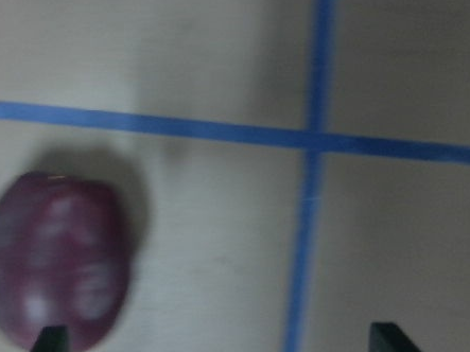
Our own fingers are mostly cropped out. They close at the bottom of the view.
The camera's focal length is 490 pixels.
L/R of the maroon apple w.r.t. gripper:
Left.
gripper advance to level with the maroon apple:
3 inches.
